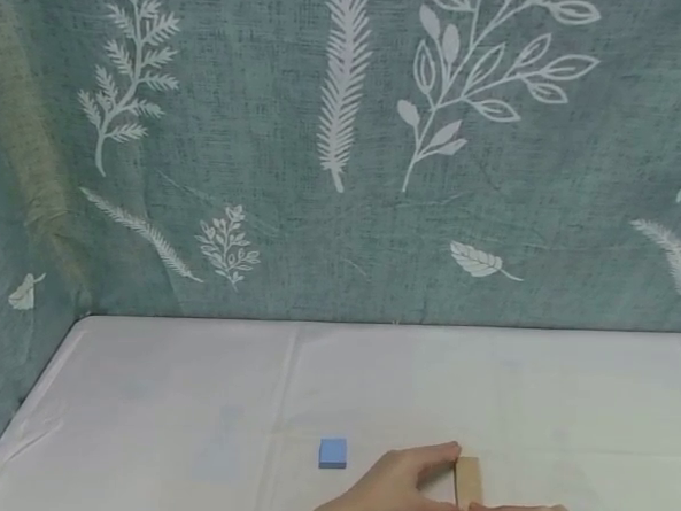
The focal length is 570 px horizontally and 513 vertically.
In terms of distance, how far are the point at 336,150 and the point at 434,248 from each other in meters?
0.182

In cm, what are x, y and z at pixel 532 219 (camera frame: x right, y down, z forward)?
(21.5, -4.4, 62.6)

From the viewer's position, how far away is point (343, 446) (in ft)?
2.048

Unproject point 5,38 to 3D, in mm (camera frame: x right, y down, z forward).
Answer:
(-313, -227, 543)

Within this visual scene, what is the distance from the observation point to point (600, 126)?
541mm

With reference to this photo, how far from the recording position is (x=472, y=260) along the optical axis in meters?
0.671

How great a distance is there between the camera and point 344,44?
1.615 ft

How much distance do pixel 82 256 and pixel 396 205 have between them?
412 millimetres

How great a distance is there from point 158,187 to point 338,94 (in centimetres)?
23.8

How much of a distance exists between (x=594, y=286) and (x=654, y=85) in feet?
0.932

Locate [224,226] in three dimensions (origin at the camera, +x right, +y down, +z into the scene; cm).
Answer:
(-13.2, -3.7, 65.5)

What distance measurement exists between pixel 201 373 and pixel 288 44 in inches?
17.57

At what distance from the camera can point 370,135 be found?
555 millimetres

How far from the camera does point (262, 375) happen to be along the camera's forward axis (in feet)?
2.346

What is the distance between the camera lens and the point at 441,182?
595 millimetres

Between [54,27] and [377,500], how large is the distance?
0.559 m

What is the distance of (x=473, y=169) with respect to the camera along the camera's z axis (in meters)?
0.583

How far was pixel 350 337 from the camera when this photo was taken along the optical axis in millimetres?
773
